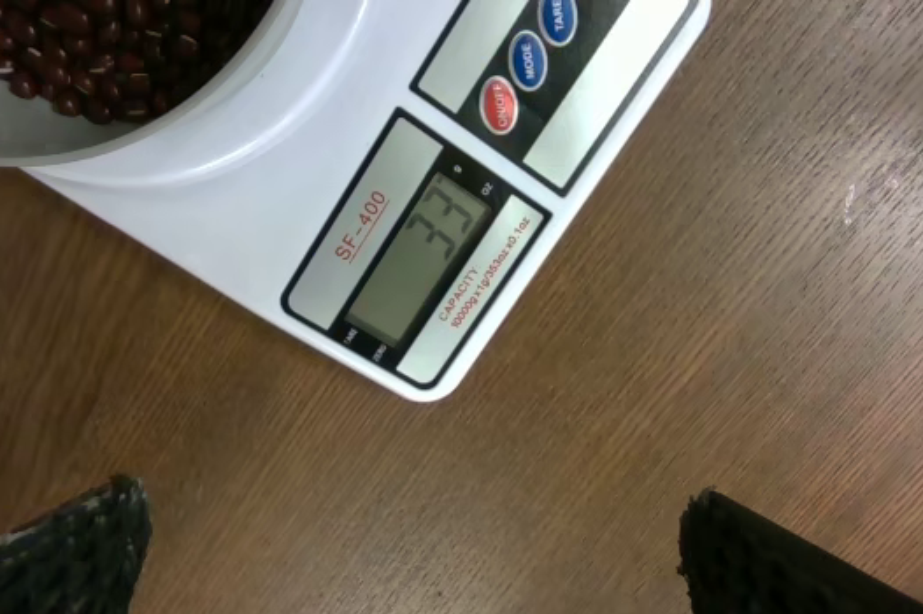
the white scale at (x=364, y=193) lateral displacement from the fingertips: left by 1.7 cm
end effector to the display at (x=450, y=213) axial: 9.5 cm
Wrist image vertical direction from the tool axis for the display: up
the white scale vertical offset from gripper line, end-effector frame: up by 3.1 cm
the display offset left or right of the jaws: right by 0.8 cm
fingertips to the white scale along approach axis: 9.4 cm
